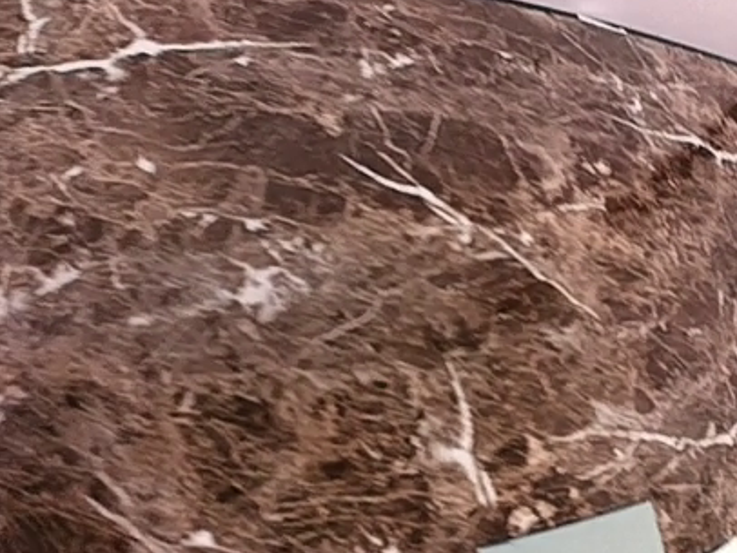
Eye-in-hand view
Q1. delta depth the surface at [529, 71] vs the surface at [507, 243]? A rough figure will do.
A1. 0.09 metres

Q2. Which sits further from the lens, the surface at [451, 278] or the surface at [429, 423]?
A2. the surface at [451, 278]

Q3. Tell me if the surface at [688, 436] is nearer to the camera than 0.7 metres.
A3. yes

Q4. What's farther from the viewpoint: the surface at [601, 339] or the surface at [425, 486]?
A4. the surface at [601, 339]

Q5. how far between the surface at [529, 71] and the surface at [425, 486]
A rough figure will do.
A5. 0.32 metres

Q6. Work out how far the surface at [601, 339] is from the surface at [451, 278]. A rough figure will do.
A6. 0.10 metres

